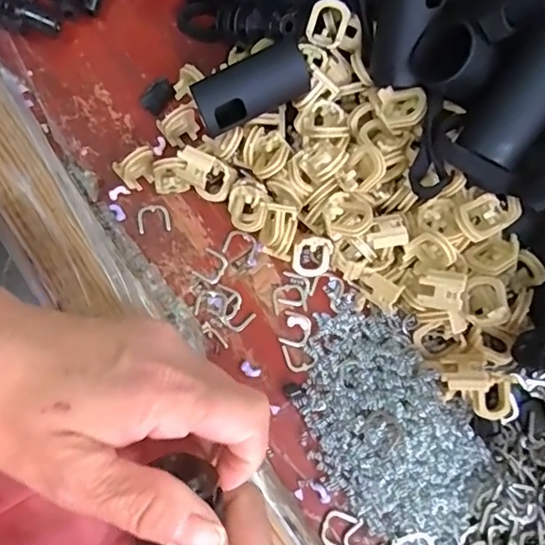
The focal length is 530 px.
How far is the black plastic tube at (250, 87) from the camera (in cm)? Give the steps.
Edges: (199, 113), (305, 61)
Actual span ≈ 6.6 cm
Span in the image = √((305 − 199)² + (113 − 61)²) = 118 px
Distance from the camera = focal length × actual span ÷ span in the image = 530 × 6.6 ÷ 118 = 29.6 cm
